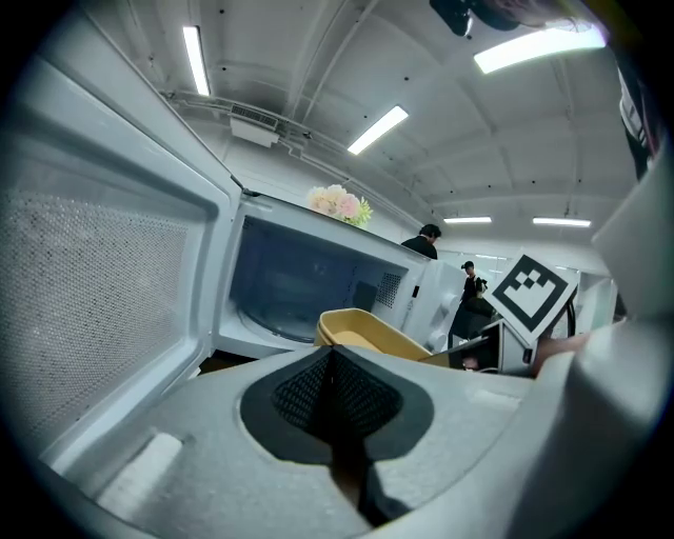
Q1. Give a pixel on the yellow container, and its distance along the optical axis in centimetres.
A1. [363, 332], 22.8 cm

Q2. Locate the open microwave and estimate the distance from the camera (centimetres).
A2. [296, 283], 46.6 cm

